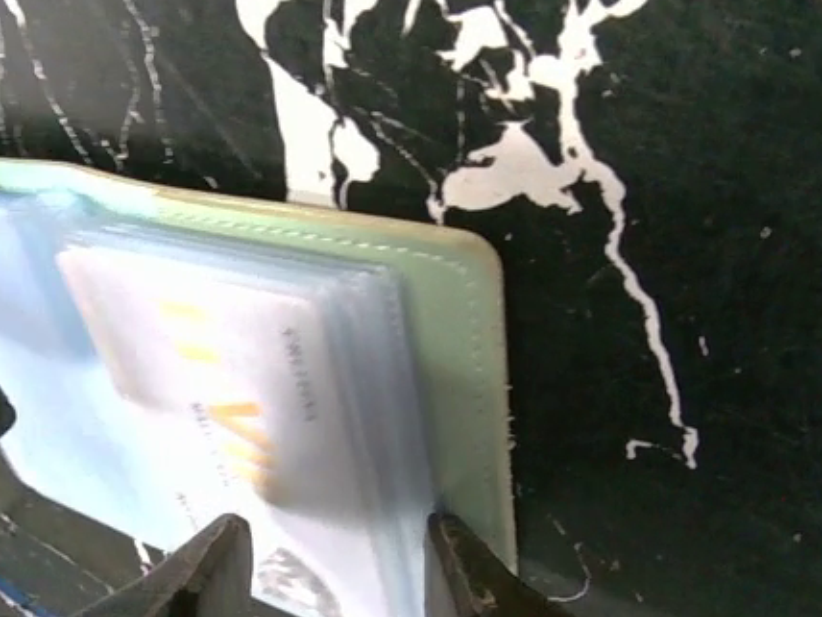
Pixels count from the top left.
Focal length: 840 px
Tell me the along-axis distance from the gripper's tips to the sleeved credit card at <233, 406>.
~1.6 cm
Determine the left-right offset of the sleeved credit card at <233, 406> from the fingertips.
1.7 cm to the left
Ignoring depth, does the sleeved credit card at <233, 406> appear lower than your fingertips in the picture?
no
